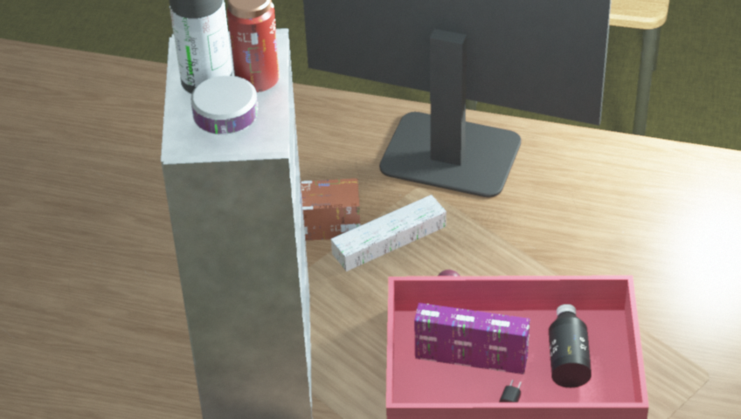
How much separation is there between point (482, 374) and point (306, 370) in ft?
0.994

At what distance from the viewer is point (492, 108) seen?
3.986 meters

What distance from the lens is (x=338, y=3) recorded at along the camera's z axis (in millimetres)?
2761

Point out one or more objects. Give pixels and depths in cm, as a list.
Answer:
- bottle [569, 349]: 251.8 cm

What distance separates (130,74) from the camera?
122.22 inches

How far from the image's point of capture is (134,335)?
104.27 inches

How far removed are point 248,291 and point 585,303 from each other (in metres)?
0.614

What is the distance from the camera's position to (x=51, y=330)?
8.732 ft

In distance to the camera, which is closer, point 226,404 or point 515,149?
point 226,404

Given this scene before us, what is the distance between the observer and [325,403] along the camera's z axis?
2.539m

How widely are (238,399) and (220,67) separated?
0.537 m

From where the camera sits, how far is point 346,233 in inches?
107.98

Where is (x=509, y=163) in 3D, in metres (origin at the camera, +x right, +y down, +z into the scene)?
(0.239, -0.079, 2.889)

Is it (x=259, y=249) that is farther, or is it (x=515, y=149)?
(x=515, y=149)

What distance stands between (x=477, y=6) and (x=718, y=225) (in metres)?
0.549

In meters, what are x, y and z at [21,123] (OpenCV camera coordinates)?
(-0.629, -0.155, 3.016)

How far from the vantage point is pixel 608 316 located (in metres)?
2.643

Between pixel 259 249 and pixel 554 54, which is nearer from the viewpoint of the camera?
pixel 259 249
